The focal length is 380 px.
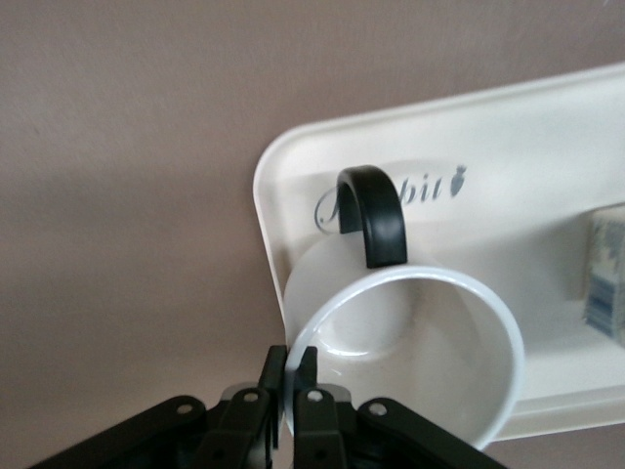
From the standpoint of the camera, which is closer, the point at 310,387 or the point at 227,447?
the point at 227,447

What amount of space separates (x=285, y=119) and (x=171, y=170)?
0.07m

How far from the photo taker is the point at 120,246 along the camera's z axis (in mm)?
224

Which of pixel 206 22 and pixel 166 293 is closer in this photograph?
pixel 206 22

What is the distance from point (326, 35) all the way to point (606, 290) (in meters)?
0.21

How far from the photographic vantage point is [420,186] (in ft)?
0.68

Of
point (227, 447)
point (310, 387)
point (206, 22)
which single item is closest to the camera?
point (227, 447)

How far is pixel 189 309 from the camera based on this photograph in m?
0.24

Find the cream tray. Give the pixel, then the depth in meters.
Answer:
(294, 166), 0.202 meters

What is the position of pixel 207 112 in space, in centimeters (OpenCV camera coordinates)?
(-5.8, -6.7, 20.1)

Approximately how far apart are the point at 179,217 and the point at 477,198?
16.9 centimetres

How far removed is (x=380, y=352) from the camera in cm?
22.4

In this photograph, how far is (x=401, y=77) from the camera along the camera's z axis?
0.20 m

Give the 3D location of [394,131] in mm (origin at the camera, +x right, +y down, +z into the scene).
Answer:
(41, -56, 198)

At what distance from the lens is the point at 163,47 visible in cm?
19.2

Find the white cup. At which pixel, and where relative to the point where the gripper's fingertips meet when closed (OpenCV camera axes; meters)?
[420,353], offset (0.068, 0.001, 0.043)

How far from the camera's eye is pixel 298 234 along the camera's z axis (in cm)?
21.4

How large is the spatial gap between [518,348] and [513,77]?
0.451 ft

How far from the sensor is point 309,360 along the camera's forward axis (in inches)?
5.77
